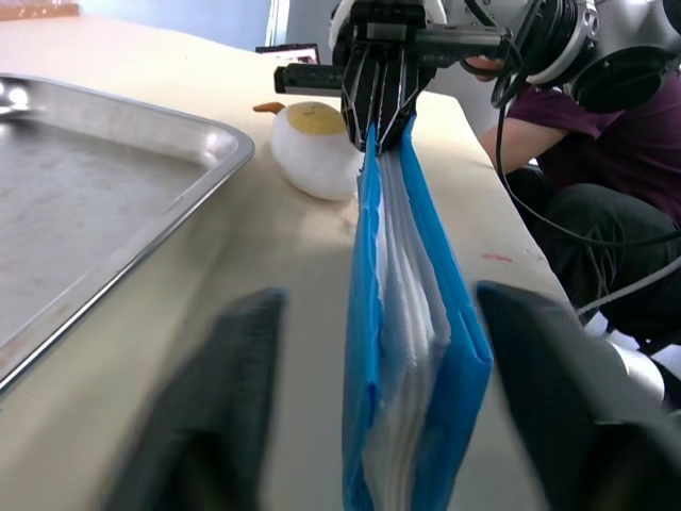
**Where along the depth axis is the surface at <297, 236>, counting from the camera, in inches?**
9.1

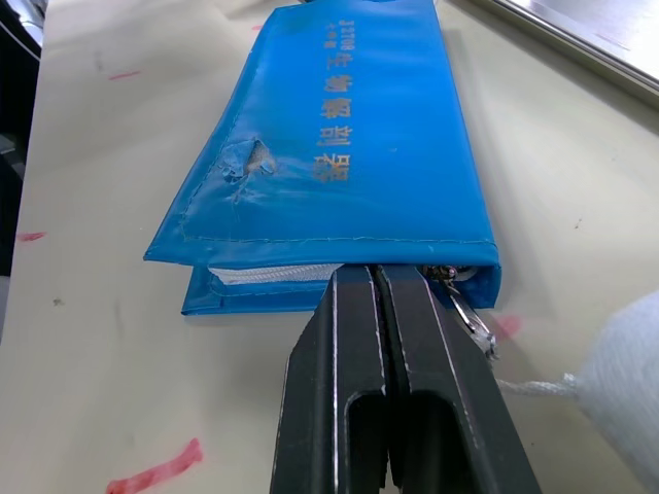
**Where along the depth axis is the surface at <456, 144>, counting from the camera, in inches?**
5.1

